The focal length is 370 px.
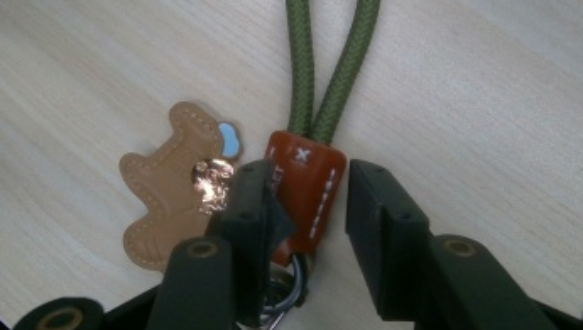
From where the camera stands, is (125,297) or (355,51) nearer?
(355,51)

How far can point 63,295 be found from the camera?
13.3 cm

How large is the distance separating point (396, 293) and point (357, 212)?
0.023 m

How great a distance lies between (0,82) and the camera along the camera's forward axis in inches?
5.05

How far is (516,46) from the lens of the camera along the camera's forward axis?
4.28 inches

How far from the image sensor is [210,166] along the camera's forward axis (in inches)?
4.69

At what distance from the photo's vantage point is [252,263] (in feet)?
0.237

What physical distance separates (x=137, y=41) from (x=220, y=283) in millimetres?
97

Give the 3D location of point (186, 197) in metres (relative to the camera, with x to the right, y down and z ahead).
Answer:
(-0.035, 0.011, 0.120)

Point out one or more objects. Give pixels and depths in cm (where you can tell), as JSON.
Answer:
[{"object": "leather charm", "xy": [173, 185], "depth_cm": 12.1}, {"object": "keychain", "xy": [303, 185], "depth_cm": 9.9}, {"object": "metal ring", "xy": [274, 298]}]

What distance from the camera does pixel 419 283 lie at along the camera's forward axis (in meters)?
0.069

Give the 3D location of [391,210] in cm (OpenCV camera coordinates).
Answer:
(1.9, 0.9, 7.1)

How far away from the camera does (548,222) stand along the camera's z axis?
0.366 feet

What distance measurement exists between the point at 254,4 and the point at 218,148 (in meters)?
0.047

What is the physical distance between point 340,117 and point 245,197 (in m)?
0.050

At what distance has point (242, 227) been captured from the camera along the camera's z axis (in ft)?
0.230

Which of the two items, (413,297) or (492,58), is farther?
(492,58)

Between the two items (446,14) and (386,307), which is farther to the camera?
(446,14)
